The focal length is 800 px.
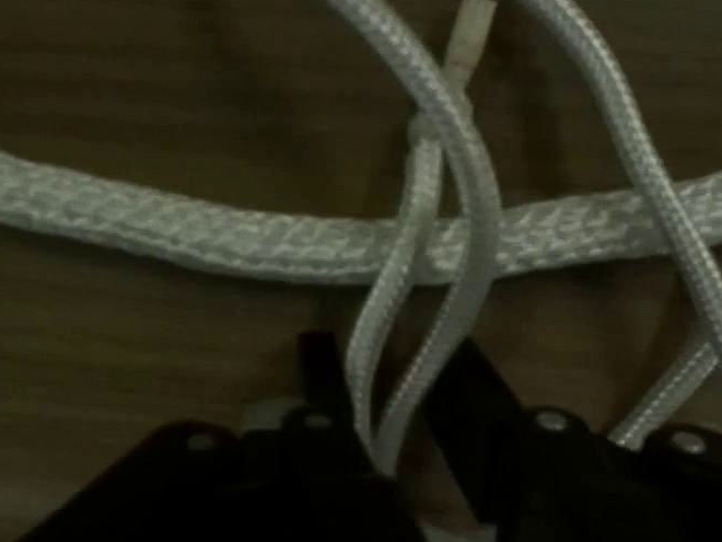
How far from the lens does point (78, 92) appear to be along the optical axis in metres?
0.157

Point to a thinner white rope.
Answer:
(361, 3)

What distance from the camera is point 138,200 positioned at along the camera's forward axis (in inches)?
6.28

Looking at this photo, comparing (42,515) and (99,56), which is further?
(42,515)

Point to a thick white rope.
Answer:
(86, 206)

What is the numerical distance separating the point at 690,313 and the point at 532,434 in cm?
7.4

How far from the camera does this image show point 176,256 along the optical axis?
16.2 cm

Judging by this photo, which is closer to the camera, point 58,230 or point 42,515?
point 58,230

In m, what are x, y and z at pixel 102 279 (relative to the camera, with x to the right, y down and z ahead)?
(-0.056, 0.002, 0.167)

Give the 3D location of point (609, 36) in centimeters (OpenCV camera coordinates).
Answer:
(4.9, -4.7, 16.9)

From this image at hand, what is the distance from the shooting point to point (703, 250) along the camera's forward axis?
0.564ft

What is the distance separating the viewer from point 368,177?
0.170 metres

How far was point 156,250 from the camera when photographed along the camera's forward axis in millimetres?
162

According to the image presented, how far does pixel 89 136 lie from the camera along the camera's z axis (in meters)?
0.160

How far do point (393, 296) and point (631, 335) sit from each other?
0.185 ft

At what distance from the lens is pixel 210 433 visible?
0.118 metres

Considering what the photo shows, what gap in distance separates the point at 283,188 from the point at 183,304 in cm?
3.3
